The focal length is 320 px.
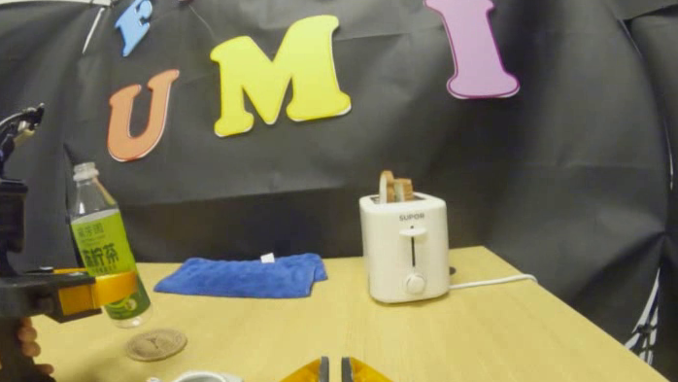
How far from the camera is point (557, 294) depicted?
519 millimetres

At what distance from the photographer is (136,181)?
2.545ft

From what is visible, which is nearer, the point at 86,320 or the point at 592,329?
the point at 592,329

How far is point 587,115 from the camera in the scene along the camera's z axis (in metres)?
0.481

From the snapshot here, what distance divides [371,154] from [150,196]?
2.035 ft

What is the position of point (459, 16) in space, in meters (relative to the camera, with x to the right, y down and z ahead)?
(0.252, -0.434, 0.524)

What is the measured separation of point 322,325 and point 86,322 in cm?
41.8

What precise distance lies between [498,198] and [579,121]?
0.914ft

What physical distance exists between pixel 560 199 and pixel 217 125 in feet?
2.683

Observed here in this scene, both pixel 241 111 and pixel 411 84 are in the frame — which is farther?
pixel 241 111

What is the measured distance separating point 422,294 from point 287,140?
0.468 m

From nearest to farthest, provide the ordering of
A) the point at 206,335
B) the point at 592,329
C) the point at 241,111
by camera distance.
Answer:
the point at 592,329
the point at 206,335
the point at 241,111

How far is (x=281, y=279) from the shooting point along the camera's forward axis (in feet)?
1.802

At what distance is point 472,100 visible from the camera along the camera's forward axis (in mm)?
565

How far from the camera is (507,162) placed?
573 mm

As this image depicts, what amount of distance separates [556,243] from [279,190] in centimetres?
62.8

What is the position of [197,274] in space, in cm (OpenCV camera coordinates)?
(-29.5, 18.9, 57.4)

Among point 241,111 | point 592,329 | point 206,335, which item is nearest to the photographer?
point 592,329

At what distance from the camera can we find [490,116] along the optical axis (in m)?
0.564

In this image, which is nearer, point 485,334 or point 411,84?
point 485,334

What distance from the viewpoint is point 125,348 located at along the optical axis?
28.5 cm

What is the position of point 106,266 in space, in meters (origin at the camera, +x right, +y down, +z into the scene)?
(-0.219, 0.072, 0.221)

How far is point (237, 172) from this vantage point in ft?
2.329
